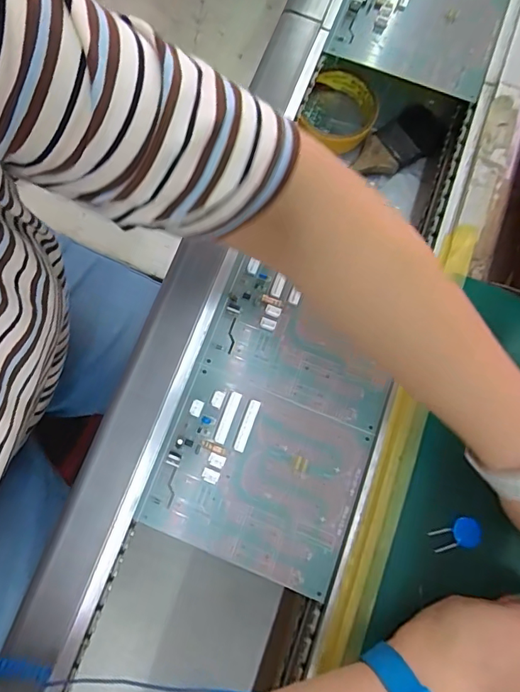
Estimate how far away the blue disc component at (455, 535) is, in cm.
33.5
